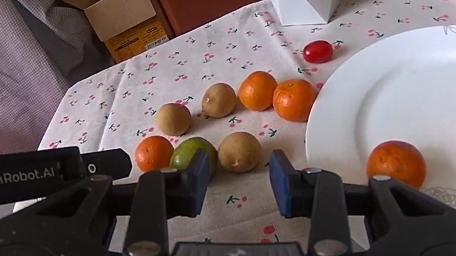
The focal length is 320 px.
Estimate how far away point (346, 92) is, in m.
0.213
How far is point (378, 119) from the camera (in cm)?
19.2
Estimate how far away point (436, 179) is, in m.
0.141
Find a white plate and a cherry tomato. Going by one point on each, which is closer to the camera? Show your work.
White plate: at (423, 86), depth ~ 19.8 cm
Cherry tomato: at (317, 52), depth ~ 26.9 cm
Compare the depths: 19.8 < 26.9
Closer: white plate
